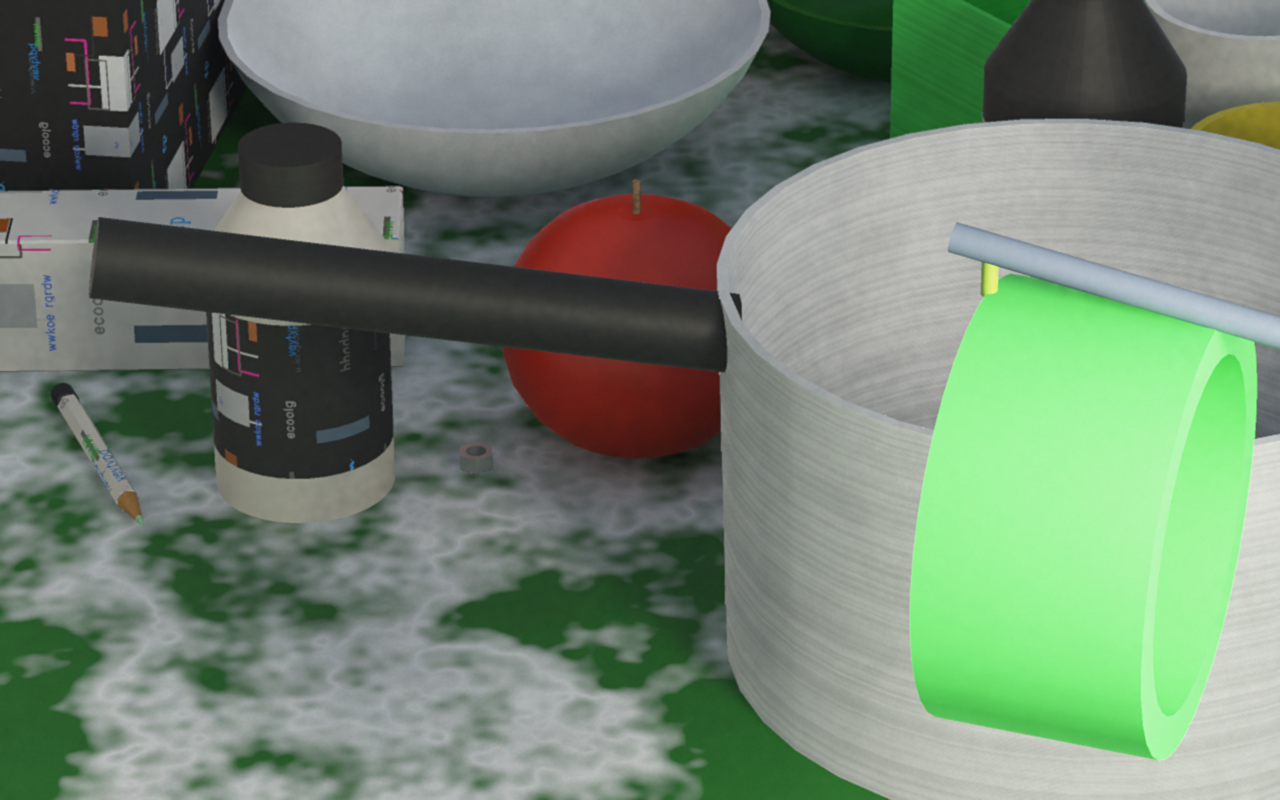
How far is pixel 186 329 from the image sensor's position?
1.38m

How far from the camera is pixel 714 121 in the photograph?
1.55 meters

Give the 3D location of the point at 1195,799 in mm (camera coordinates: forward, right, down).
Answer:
(1160, 146, 105)

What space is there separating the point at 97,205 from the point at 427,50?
0.22m

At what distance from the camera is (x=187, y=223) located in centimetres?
137.7

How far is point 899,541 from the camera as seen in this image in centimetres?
113.5

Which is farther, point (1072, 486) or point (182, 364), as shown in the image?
point (182, 364)

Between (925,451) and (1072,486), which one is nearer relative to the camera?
(1072,486)

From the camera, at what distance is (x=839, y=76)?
1582 mm

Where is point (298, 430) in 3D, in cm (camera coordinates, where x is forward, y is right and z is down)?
(129.1, -10.0, 0.9)

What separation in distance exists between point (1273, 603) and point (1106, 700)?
26.1cm

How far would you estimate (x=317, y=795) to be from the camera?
1179mm

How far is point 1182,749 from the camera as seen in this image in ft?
3.77

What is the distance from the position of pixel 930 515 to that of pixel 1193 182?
1.364 feet

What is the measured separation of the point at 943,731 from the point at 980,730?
0.01 m

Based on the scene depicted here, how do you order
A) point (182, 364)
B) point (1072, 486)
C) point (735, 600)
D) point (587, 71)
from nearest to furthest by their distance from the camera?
point (1072, 486) → point (735, 600) → point (182, 364) → point (587, 71)

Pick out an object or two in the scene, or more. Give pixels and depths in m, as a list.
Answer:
- bottle (292, 377): 1.282 m
- bowl (494, 82): 1.569 m

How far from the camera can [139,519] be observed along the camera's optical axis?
1.30 meters
